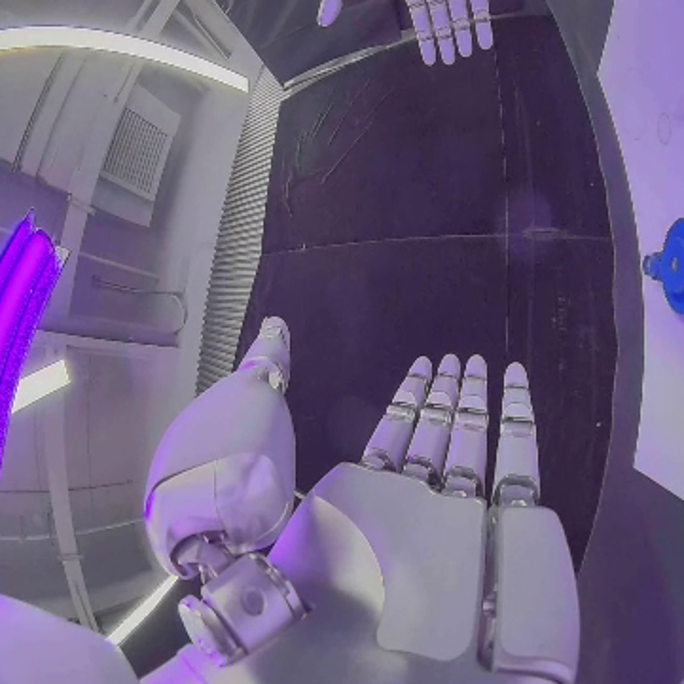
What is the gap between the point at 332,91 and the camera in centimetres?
102.3

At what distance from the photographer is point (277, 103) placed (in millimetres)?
1232

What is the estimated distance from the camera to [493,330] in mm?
669

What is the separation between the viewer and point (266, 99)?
1.299 m

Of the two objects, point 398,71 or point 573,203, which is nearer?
point 573,203

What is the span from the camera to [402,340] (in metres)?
0.792

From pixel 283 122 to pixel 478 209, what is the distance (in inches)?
42.67

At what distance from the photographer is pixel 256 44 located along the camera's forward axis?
95.3 cm

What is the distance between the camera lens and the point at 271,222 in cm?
112.2

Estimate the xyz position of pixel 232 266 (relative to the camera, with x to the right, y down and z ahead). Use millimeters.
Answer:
(-572, -309, 1246)

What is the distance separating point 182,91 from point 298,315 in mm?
1922

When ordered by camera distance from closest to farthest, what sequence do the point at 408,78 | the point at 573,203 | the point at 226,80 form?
the point at 573,203 → the point at 408,78 → the point at 226,80

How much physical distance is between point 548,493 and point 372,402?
1.965 ft

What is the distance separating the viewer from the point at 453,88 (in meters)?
0.738

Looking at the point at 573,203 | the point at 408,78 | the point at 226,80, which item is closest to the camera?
the point at 573,203

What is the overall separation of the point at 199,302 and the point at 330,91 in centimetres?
117.0

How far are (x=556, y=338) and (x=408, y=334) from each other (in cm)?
45.2

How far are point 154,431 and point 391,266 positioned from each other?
160.8 cm

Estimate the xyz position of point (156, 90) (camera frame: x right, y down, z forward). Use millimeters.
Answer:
(-1425, -1483, 1277)

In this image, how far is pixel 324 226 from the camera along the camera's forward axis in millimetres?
969

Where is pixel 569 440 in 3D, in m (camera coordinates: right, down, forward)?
(0.642, 0.238, 0.545)

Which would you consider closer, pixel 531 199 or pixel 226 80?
pixel 531 199

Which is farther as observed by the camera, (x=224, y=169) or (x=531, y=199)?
(x=224, y=169)
